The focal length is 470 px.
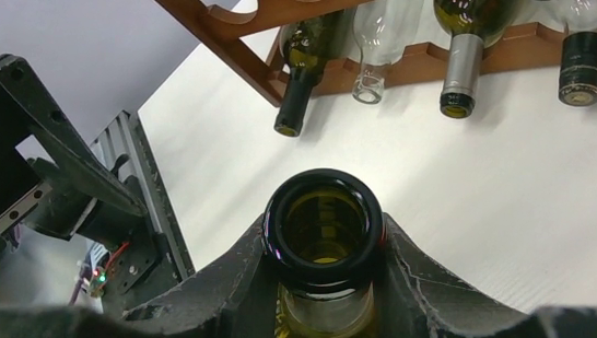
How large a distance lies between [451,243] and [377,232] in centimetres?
26.6

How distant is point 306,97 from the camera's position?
0.52 meters

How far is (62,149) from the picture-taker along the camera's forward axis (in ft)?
1.02

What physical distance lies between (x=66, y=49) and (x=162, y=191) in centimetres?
31.9

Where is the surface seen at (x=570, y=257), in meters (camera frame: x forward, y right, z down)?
(0.304, 0.183, 0.060)

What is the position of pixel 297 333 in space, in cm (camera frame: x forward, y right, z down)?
(16.5, 0.0, 5.7)

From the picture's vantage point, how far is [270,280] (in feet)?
0.31

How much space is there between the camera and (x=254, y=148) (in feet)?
1.92

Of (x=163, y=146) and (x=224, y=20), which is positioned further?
(x=163, y=146)

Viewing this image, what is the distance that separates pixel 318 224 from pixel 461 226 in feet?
0.82

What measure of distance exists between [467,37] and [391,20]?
91 millimetres

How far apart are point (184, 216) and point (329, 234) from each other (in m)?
0.48

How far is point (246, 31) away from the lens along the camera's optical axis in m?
0.48

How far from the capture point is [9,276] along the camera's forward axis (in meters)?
0.83

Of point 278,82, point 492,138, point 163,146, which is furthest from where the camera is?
point 163,146

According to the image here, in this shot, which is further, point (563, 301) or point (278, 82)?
point (278, 82)

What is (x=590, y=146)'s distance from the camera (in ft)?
1.09

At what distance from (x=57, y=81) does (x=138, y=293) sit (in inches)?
17.50

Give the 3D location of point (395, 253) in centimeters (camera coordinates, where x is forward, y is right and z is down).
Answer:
(10.6, 2.2, 1.9)

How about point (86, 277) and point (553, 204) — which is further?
point (86, 277)

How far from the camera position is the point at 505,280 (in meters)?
0.32

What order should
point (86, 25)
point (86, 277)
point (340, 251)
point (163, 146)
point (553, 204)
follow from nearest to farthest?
point (340, 251) → point (553, 204) → point (86, 277) → point (163, 146) → point (86, 25)

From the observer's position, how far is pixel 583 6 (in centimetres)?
34.0
